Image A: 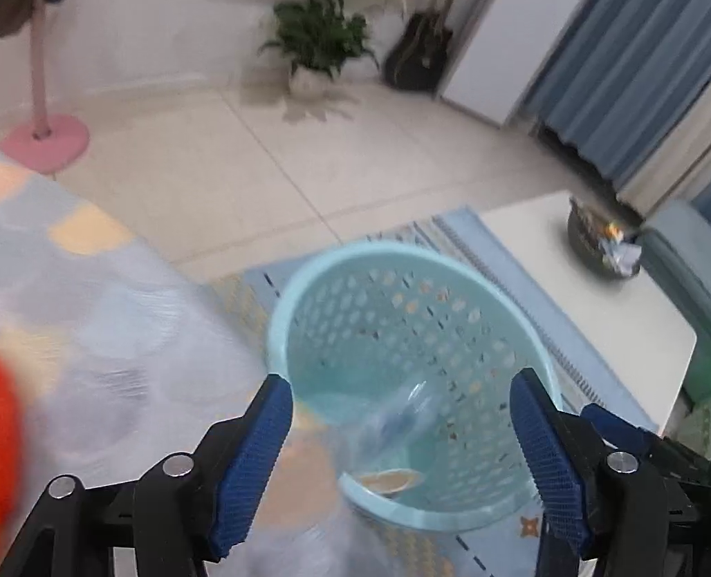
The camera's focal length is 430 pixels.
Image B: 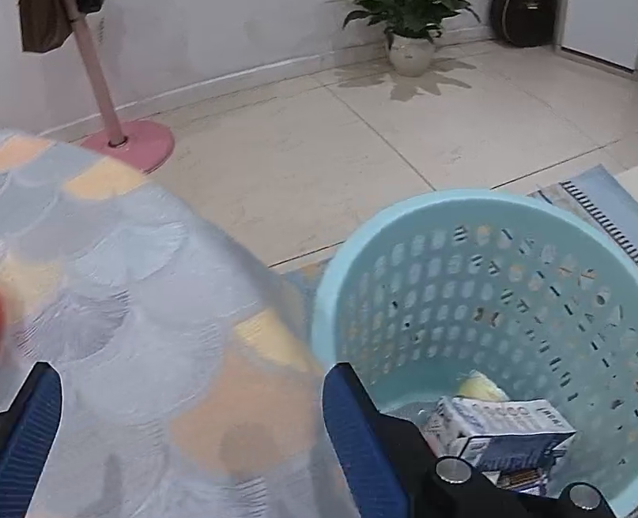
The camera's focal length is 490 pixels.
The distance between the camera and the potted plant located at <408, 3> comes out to 1.61 meters.
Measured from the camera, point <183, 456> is 0.16 meters away.
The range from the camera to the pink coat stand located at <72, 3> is 1.10 meters.
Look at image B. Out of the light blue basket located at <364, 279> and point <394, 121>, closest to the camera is the light blue basket located at <364, 279>.
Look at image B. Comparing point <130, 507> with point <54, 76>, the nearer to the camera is point <130, 507>.
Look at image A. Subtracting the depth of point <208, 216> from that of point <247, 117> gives 0.39 meters.
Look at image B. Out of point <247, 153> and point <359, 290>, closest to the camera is point <359, 290>.
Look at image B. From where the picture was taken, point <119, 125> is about 1.49 meters away.
